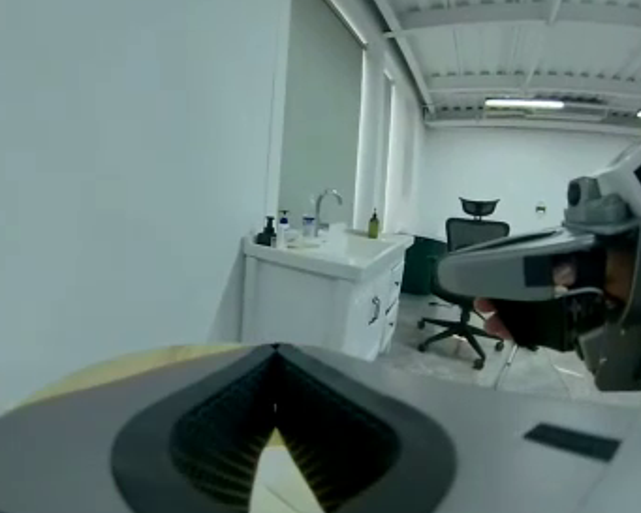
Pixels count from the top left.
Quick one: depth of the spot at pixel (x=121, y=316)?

I'd say 68.8 centimeters.

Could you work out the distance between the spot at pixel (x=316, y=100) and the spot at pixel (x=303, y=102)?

Roughly 16.9 centimeters in a straight line.

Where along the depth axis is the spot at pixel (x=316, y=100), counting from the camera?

The camera is 163.3 centimeters from the spot at pixel (x=316, y=100).

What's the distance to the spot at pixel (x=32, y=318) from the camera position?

It's about 47.2 centimeters away.

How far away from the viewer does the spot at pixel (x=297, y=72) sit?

140.0 centimeters.

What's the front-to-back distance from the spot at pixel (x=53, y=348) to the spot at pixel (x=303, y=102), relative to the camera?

Looks like 98.5 centimeters.

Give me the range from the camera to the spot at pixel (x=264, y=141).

The depth is 108.3 centimeters.

